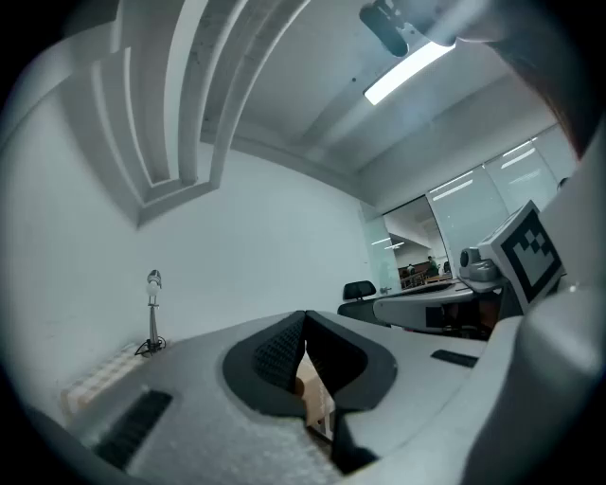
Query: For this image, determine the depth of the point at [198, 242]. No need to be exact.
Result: 83cm from the camera.
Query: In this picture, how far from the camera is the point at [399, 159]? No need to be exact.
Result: 210cm or so.
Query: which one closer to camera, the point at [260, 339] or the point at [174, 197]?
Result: Looks like the point at [260, 339].
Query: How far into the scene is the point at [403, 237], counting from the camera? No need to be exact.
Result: Approximately 343cm.
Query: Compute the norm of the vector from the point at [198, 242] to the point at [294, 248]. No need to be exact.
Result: Close to 75cm.
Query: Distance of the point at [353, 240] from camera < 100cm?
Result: No
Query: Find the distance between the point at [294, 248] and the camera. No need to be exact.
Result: Close to 124cm.
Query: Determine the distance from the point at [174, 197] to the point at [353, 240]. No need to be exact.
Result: Straight line: 188cm.
